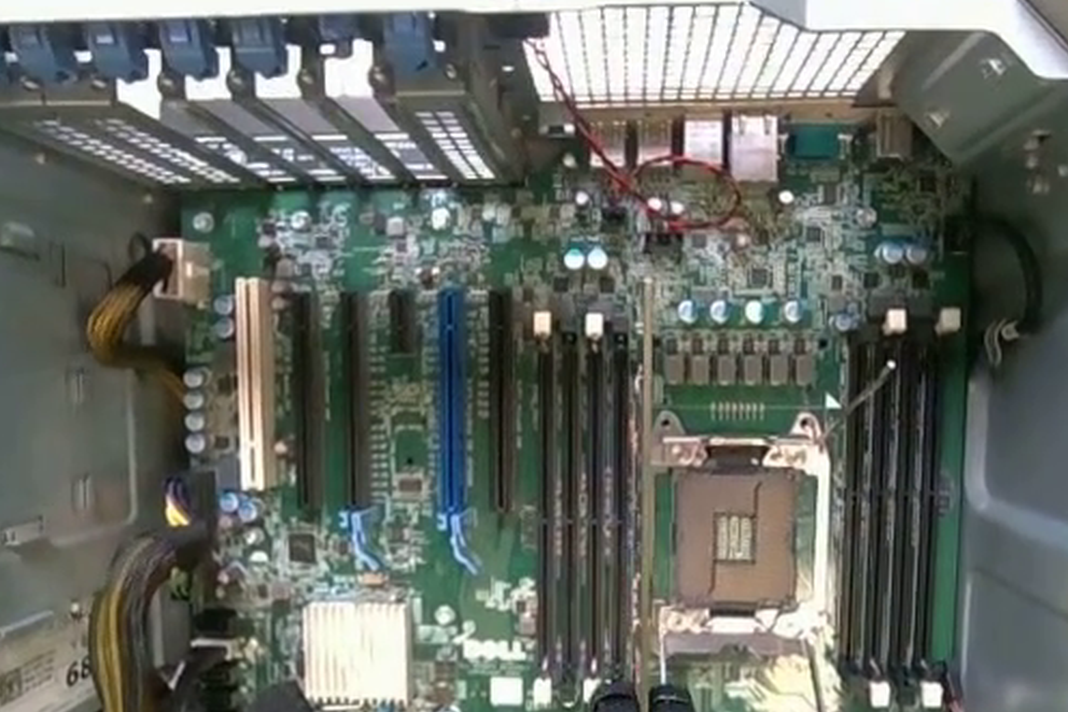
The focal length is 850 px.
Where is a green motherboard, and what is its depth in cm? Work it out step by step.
Pixel: (543, 442)
Edges: (220, 506), (962, 455)
Size in pixels = √((962 − 220)² + (506 − 455)²) = 744 px
True size ≈ 30.6 cm
Depth = focal length × true size ÷ size in pixels = 850 × 30.6 ÷ 744 = 35.0 cm
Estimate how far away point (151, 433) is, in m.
0.344
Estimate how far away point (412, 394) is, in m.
0.353
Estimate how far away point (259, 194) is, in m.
0.349
